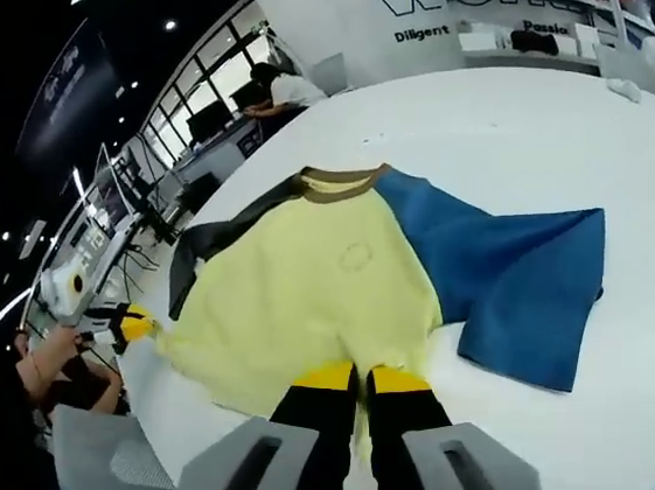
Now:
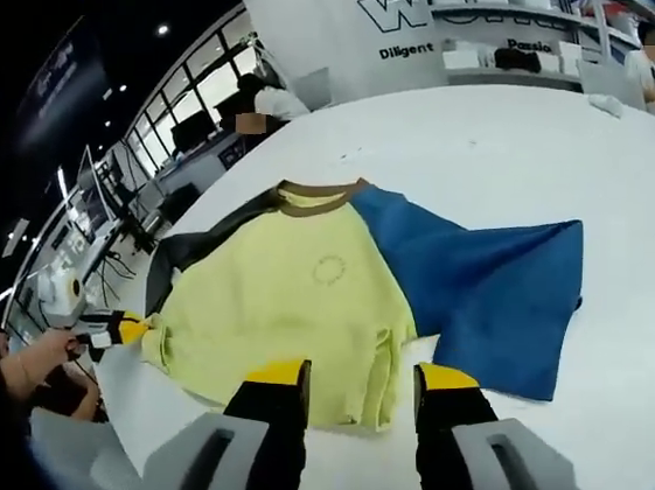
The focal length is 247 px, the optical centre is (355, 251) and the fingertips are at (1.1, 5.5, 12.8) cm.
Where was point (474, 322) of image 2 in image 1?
[499, 310]
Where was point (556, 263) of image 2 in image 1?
[578, 251]
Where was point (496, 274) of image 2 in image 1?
[522, 261]
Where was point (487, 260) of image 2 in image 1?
[513, 246]
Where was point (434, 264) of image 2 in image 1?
[461, 250]
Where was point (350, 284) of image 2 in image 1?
[377, 271]
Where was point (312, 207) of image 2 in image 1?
[336, 193]
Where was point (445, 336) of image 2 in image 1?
[470, 324]
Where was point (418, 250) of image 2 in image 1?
[445, 236]
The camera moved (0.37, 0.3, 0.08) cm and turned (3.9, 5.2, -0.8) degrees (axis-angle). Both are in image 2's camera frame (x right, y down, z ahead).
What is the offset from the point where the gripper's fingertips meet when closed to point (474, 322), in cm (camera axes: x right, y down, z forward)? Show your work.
In image 1: (499, 310)
Lens distortion: too large to triangulate
Depth by eye ≈ 14.4 cm
Right of the camera ≈ 7.8 cm
Down from the camera ≈ 4.7 cm
From the fingertips = (right, down, depth) - fingertips = (7.8, 4.7, 14.4) - (1.1, 5.5, 12.8) = (6.7, -0.8, 1.6) cm
Between the fingers? no
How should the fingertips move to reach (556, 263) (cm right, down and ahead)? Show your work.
In image 1: (578, 251)
Lens distortion: too large to triangulate
Depth by eye ≈ 13.4 cm
Right of the camera ≈ 14.5 cm
Down from the camera ≈ 0.8 cm
From the fingertips = (right, down, depth) - fingertips = (14.5, 0.8, 13.4) - (1.1, 5.5, 12.8) = (13.4, -4.7, 0.6) cm
Between the fingers? no
